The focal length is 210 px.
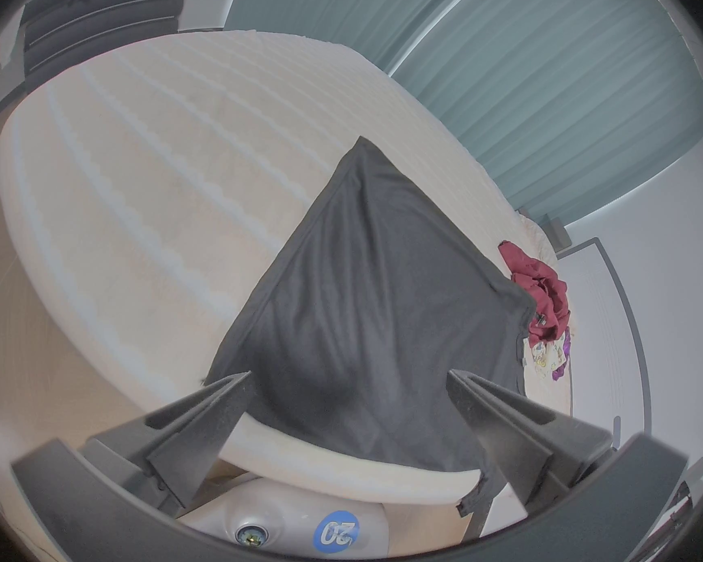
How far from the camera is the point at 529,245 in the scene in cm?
98.7

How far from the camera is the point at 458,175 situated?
63.9cm

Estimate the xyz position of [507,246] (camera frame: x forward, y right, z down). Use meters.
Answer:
(0.563, 0.487, -0.104)

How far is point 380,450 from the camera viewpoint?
174 mm

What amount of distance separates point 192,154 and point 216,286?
0.16m

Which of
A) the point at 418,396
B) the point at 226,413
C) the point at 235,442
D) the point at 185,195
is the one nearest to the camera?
the point at 226,413

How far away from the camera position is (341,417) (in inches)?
6.56

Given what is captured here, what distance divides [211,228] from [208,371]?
0.12m

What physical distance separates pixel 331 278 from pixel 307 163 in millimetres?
169

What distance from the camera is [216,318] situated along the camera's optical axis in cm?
14.6

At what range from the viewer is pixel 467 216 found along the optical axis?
1.698 feet

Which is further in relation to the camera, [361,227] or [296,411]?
[361,227]

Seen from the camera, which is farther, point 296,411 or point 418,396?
point 418,396

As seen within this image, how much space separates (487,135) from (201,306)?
5.875ft

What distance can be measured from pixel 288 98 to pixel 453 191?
0.47m

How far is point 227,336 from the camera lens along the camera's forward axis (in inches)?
5.73

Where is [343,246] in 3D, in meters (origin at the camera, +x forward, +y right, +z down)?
(0.233, -0.009, -0.039)

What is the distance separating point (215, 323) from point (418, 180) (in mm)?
460

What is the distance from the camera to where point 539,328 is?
46.7 centimetres

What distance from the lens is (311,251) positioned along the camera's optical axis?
0.21 meters

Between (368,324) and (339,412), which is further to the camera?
(368,324)

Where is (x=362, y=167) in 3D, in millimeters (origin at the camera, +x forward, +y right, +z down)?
(311, 18, -181)

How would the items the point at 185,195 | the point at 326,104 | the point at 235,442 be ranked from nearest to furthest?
1. the point at 235,442
2. the point at 185,195
3. the point at 326,104
